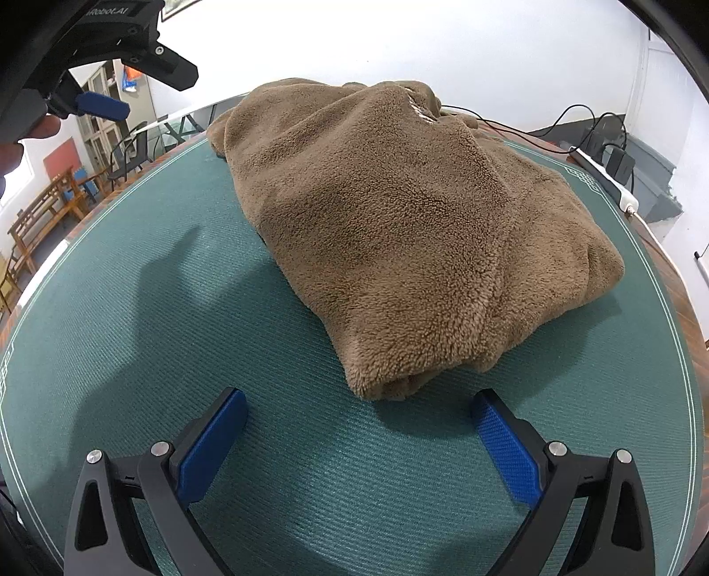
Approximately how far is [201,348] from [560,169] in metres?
0.518

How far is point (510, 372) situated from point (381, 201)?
0.098 metres

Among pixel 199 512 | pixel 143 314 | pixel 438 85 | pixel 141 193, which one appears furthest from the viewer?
pixel 438 85

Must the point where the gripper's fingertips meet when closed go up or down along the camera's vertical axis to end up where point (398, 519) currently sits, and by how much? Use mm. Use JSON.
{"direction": "down", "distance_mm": 39}

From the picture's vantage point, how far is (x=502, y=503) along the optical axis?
0.079 meters

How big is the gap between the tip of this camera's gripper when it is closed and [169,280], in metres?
0.144

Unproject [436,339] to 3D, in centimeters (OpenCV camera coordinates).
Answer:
(2.5, 0.8, 8.6)

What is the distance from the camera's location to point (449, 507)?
0.265 feet

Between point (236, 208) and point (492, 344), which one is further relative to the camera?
point (236, 208)

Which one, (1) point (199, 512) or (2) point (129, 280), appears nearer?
(1) point (199, 512)

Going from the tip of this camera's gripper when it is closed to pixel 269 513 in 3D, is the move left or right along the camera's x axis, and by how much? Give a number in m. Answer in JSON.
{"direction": "left", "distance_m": 0.036}

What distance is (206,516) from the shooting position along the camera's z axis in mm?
75

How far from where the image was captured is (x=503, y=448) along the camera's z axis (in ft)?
0.253

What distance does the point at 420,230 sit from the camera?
0.097 metres

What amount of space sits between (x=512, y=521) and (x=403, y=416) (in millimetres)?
69

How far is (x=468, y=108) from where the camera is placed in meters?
1.331

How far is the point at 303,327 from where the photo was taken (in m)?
0.131

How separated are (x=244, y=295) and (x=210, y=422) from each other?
0.265 feet

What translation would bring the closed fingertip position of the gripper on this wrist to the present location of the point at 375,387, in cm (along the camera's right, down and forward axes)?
(0.4, -1.2, -4.1)

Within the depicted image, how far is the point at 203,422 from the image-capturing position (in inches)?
3.06

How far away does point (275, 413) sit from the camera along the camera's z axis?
0.344 ft

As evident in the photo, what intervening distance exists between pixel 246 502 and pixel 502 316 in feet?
0.393

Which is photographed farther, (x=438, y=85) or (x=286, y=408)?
(x=438, y=85)

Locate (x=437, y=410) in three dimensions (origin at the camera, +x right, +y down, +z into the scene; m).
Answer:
(0.032, 0.040, 0.106)

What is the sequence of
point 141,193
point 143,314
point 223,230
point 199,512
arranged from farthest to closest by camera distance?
point 141,193
point 223,230
point 143,314
point 199,512

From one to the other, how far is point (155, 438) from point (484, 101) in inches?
81.44

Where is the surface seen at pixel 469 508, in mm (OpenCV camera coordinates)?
(42, 76, 80)
